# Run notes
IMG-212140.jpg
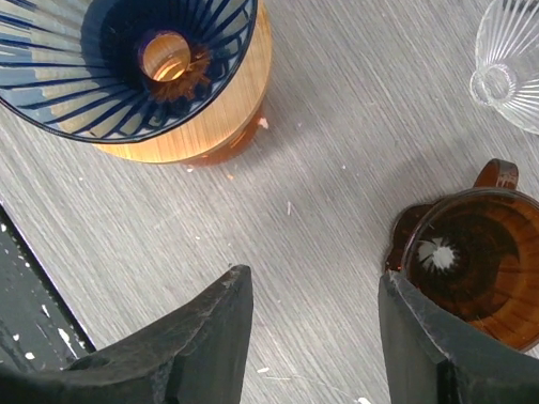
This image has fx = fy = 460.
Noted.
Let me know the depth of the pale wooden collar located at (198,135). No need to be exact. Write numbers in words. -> twenty-one centimetres
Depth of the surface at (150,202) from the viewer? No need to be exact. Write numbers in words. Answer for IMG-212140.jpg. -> thirty-five centimetres
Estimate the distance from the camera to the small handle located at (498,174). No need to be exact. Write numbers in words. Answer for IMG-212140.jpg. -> twenty-seven centimetres
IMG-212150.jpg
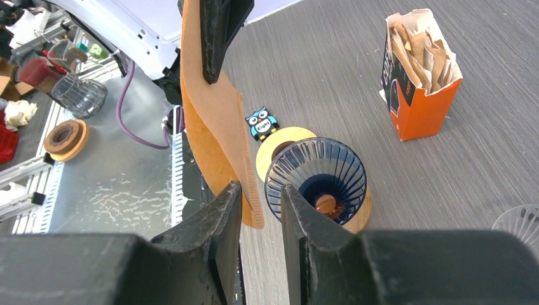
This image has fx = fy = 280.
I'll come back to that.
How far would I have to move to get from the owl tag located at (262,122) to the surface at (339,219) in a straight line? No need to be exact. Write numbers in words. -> thirty centimetres
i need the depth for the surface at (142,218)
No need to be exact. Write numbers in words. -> fifty-five centimetres
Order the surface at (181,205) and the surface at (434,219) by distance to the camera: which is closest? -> the surface at (434,219)
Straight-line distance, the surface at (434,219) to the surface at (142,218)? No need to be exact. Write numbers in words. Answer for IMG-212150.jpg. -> fifty-one centimetres
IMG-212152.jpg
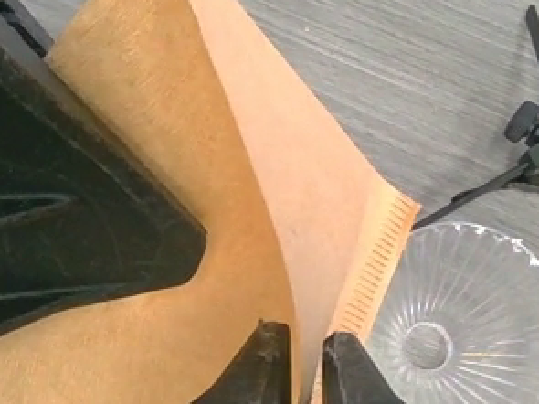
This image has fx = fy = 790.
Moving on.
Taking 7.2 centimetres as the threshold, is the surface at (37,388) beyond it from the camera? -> yes
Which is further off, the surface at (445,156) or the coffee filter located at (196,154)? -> the surface at (445,156)
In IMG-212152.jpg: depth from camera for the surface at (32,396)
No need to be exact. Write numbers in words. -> sixteen centimetres
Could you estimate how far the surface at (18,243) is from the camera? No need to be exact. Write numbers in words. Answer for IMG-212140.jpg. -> thirty-five centimetres
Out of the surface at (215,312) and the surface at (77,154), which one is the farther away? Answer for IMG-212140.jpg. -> the surface at (77,154)
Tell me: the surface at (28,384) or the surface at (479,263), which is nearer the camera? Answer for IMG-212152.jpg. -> the surface at (28,384)
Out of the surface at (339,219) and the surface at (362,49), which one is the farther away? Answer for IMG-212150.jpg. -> the surface at (362,49)
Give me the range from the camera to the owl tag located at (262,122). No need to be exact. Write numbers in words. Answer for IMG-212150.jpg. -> fifty-three centimetres
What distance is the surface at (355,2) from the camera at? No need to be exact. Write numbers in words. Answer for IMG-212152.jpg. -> forty-eight centimetres
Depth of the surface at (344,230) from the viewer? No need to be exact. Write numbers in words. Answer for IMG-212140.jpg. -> thirty-four centimetres
